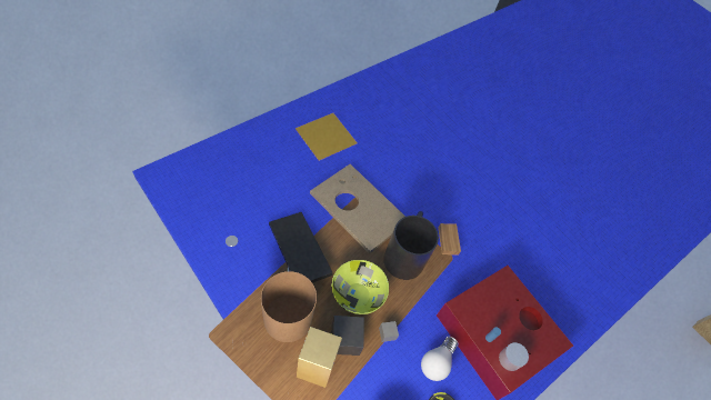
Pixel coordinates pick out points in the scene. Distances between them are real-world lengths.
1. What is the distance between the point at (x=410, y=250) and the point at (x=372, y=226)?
9 cm
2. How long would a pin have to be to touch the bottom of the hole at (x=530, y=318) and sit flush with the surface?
2 cm
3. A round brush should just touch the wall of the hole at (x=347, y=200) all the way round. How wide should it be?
5 cm
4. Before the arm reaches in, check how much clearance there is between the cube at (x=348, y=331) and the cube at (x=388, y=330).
4 cm
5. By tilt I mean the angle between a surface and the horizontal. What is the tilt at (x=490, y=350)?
0 deg
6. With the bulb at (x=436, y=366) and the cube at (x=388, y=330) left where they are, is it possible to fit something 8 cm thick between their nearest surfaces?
no
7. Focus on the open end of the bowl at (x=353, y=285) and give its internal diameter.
11 cm
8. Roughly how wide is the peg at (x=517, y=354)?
4 cm
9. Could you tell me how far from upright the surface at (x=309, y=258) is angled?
80 deg
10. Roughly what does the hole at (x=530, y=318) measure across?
4 cm
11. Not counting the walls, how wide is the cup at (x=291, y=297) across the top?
9 cm
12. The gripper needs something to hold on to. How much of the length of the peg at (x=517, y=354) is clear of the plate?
3 cm
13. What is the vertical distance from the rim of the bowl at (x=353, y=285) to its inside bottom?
4 cm
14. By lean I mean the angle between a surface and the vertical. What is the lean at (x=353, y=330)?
90 deg
